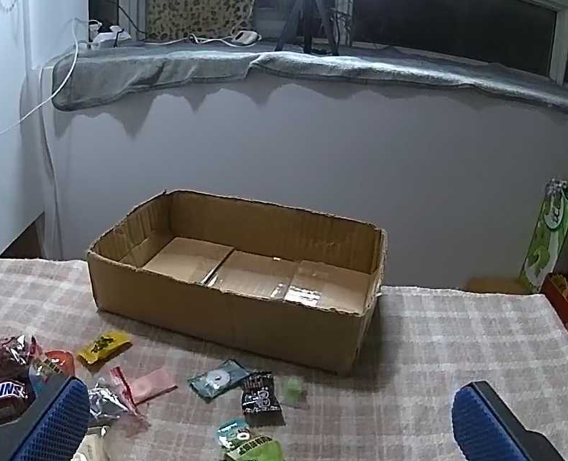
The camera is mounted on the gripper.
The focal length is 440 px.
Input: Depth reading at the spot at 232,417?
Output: 0.302 m.
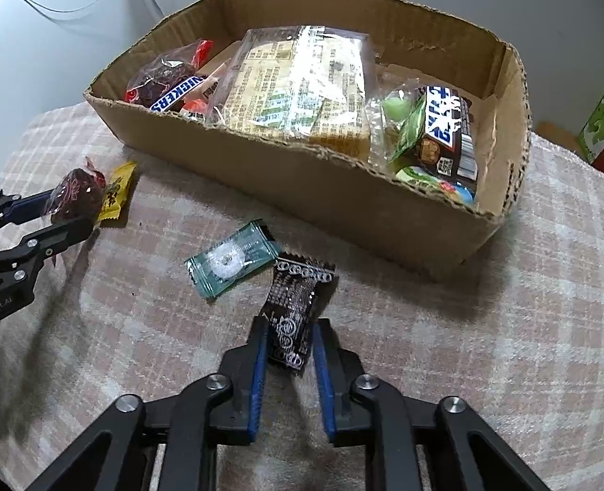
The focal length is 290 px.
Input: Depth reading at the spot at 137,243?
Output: 0.156 m.
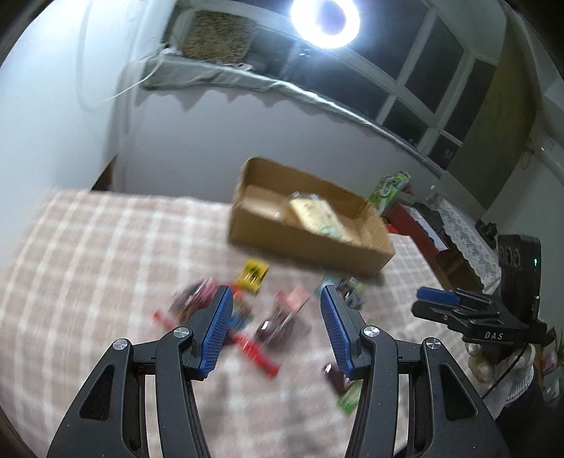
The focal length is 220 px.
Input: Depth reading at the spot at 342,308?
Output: 0.091 m.
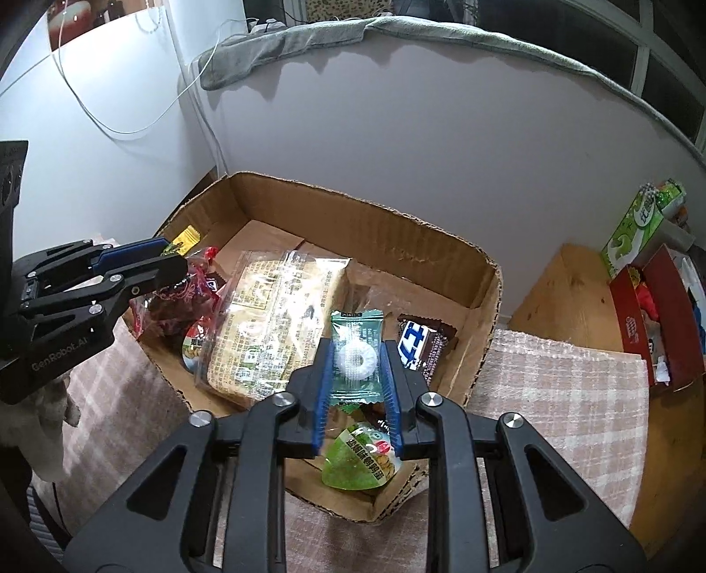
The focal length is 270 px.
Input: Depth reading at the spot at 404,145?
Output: 0.497 m.
